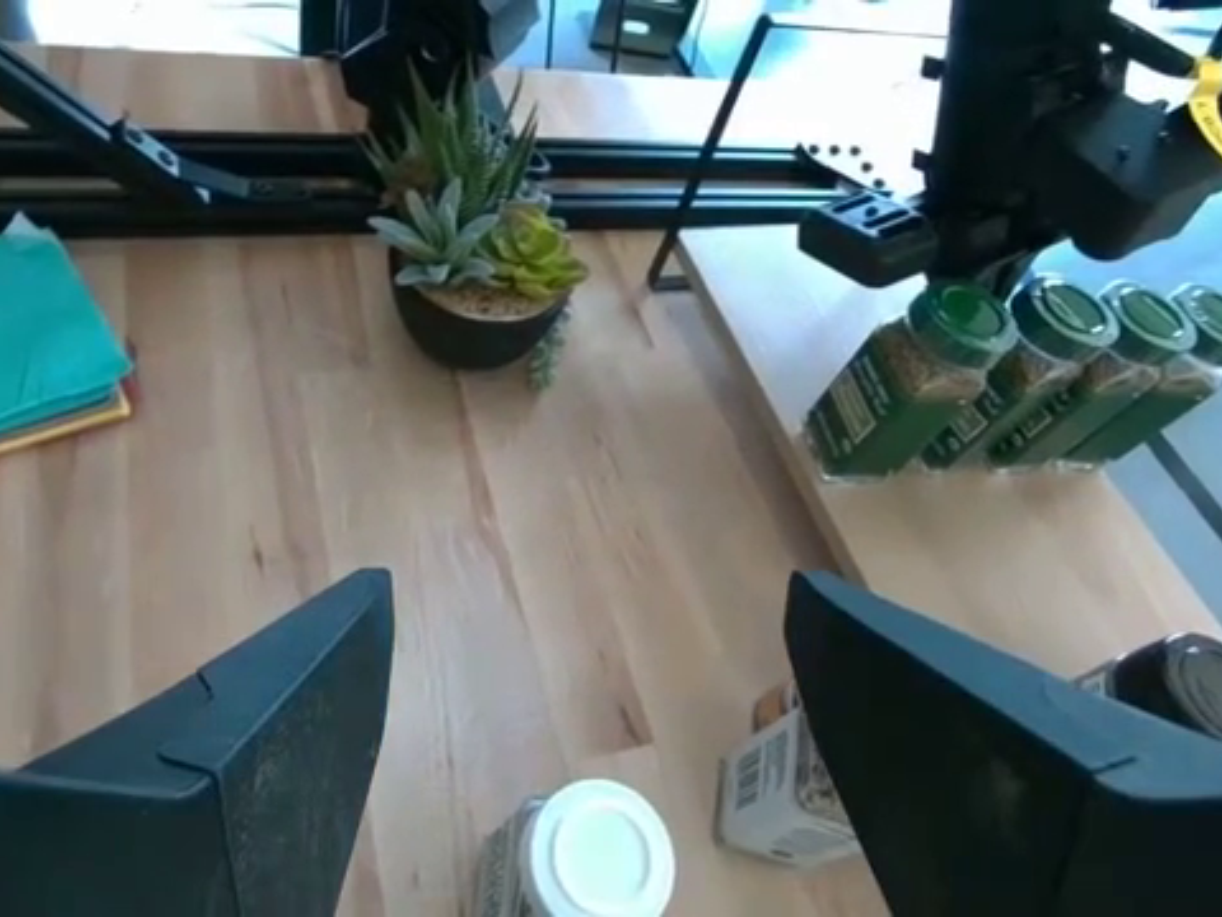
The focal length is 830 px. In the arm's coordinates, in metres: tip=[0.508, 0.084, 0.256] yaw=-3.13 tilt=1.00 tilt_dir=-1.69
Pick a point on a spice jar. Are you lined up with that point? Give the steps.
Spice jar: pixel (1121, 373)
Where the gripper would land if it went straight down: (410, 898)
Offset right in the image ≈ 0.302 m
Offset up in the image ≈ 0.210 m
Image right, in the arm's axes = (cos(yaw), sin(yaw)) = (cos(-3.13), sin(-3.13)) = (-1.000, -0.012)
Image up, in the arm's axes = (-sin(yaw), cos(yaw)) = (0.012, -1.000)
Move = offset right × image right + offset up × image up = 0.302 × (-1.000, -0.012) + 0.210 × (0.012, -1.000) = (-0.299, -0.214) m
Target = tip + move = (0.508, 0.084) + (-0.299, -0.214) = (0.209, -0.130) m
Distance to move = √((-0.299)² + (-0.214)²) = 0.368 m
Lined up (within 0.02 m)? 0.368 ≥ 0.02, so no
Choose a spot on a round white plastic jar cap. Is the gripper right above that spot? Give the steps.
Round white plastic jar cap: pixel (599, 862)
Where the gripper would land if it went straight down: (410, 898)
Offset right in the image ≈ 0.045 m
Offset up in the image ≈ -0.003 m
Image right, in the arm's axes = (cos(yaw), sin(yaw)) = (cos(-3.13), sin(-3.13)) = (-1.000, -0.012)
Image up, in the arm's axes = (-sin(yaw), cos(yaw)) = (0.012, -1.000)
Move = offset right × image right + offset up × image up = 0.045 × (-1.000, -0.012) + (-0.003) × (0.012, -1.000) = (-0.045, 0.002) m
Target = tip + move = (0.508, 0.084) + (-0.045, 0.002) = (0.463, 0.086) m
Distance to move = √((-0.045)² + 0.002²) = 0.045 m
Lined up (within 0.02 m)? 0.045 ≥ 0.02, so no
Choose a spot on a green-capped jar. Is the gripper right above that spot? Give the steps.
Green-capped jar: pixel (912, 378)
Where the gripper would land if it went straight down: (410, 898)
Offset right in the image ≈ 0.198 m
Offset up in the image ≈ 0.199 m
Image right, in the arm's axes = (cos(yaw), sin(yaw)) = (cos(-3.13), sin(-3.13)) = (-1.000, -0.012)
Image up, in the arm's axes = (-sin(yaw), cos(yaw)) = (0.012, -1.000)
Move = offset right × image right + offset up × image up = 0.198 × (-1.000, -0.012) + 0.199 × (0.012, -1.000) = (-0.196, -0.201) m
Target = tip + move = (0.508, 0.084) + (-0.196, -0.201) = (0.312, -0.117) m
Distance to move = √((-0.196)² + (-0.201)²) = 0.281 m
Lined up (within 0.02 m)? 0.281 ≥ 0.02, so no
